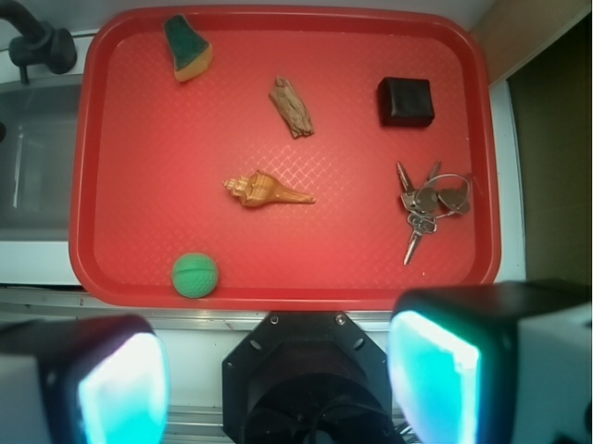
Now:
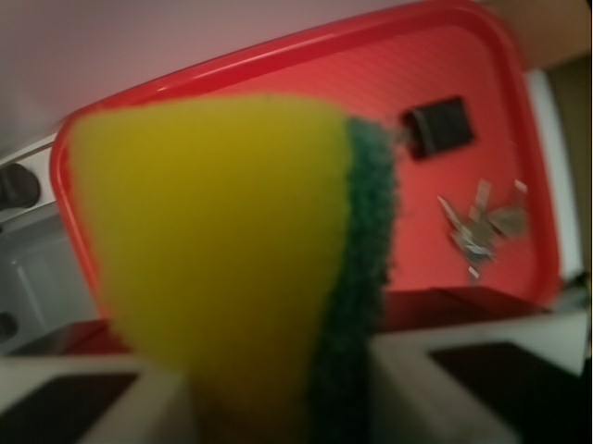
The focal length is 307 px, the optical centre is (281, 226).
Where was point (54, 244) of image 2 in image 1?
[64, 108]
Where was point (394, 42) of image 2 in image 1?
[387, 38]
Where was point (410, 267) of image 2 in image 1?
[358, 214]
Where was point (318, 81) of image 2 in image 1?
[322, 47]
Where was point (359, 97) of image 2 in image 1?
[350, 66]
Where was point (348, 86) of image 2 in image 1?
[344, 57]
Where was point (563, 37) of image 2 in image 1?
[519, 50]
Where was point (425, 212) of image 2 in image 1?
[382, 170]
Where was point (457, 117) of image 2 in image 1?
[422, 96]
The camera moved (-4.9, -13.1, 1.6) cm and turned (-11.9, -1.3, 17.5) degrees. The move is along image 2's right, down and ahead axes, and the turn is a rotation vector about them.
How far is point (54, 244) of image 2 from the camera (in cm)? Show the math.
Same point in image 1: (64, 108)
Lens distortion: too large to triangulate
Depth ≈ 27.7 cm
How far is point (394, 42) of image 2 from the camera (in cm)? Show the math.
Same point in image 1: (387, 38)
Lens distortion: too large to triangulate
Depth ≈ 24.5 cm
